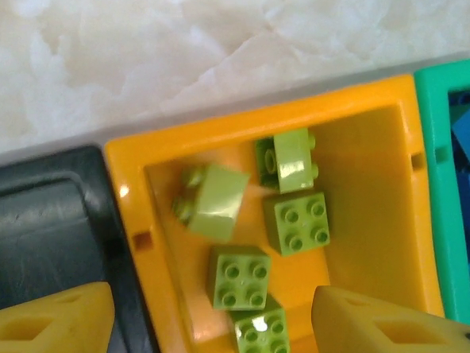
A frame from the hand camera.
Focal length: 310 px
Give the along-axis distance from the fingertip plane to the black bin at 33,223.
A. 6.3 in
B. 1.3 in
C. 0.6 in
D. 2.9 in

D

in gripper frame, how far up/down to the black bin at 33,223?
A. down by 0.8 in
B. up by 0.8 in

A

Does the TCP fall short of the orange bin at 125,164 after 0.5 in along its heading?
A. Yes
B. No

A

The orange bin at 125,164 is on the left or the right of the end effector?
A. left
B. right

A

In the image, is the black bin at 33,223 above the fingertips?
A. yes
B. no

A

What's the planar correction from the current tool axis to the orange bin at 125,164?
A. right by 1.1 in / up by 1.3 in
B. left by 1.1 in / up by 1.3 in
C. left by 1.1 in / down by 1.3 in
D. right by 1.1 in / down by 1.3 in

B

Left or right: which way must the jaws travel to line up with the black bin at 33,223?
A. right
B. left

B

